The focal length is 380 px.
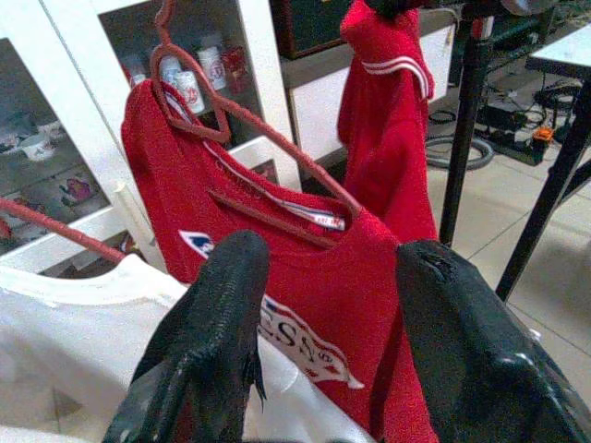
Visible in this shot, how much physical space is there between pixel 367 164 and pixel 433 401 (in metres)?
0.279

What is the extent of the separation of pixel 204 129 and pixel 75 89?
46.9cm

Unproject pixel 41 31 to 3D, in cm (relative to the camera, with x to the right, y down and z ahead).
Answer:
(-38.4, -28.2, 55.4)

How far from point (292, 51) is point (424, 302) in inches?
35.96

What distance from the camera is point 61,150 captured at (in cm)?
69.9

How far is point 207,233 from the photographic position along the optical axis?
331 millimetres

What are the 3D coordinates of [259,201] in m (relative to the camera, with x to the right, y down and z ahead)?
(-0.030, -0.015, 0.284)

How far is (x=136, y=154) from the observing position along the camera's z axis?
0.347 metres

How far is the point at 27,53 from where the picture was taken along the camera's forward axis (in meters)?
0.556

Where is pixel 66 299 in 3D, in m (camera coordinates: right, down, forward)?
(-0.148, 0.050, 0.237)

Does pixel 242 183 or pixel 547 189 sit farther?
pixel 547 189

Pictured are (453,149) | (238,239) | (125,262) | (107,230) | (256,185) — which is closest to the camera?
(238,239)

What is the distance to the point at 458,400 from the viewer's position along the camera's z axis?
0.065 metres

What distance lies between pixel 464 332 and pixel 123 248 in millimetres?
886

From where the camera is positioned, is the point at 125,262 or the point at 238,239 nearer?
the point at 238,239

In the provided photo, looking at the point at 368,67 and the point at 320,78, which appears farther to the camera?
the point at 320,78

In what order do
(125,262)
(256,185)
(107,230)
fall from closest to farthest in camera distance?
(125,262) → (256,185) → (107,230)

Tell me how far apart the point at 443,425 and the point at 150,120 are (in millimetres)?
300

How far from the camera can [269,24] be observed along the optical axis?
75.7cm

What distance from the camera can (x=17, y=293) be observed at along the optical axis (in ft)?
0.816

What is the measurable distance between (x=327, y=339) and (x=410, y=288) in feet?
0.748

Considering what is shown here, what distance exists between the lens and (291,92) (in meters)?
0.882

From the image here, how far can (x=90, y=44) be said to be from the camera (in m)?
0.596
